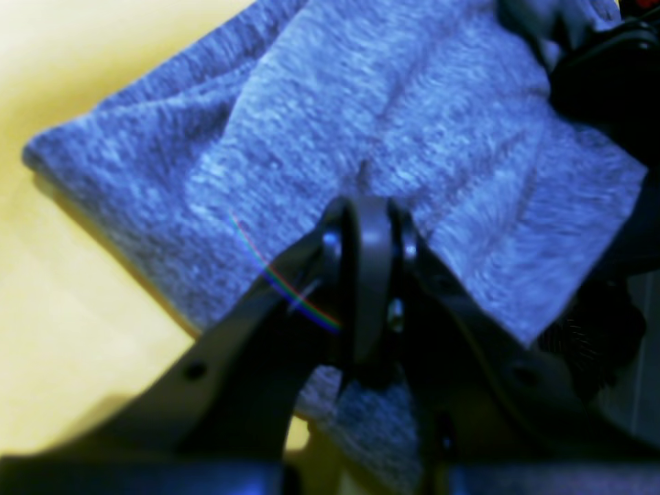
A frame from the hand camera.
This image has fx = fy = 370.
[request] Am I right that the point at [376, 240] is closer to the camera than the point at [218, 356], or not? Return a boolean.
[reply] False
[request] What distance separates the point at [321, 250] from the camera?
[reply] ~0.09 m.
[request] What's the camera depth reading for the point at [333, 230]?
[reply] ~0.10 m.
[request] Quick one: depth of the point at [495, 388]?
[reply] ~0.06 m.
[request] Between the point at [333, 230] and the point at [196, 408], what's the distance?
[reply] ~0.05 m.
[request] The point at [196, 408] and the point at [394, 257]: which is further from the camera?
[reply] The point at [394, 257].
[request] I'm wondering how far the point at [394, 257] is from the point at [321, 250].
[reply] ~0.02 m.
